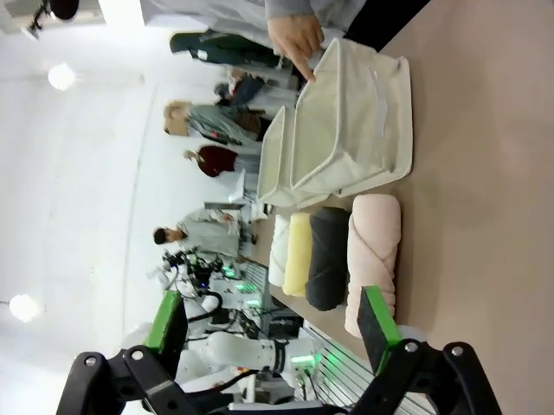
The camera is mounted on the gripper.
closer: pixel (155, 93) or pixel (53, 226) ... pixel (53, 226)
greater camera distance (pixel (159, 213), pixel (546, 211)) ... pixel (159, 213)
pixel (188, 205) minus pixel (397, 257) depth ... 425 centimeters
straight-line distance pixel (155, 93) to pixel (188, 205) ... 195 centimeters
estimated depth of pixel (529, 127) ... 24 centimeters
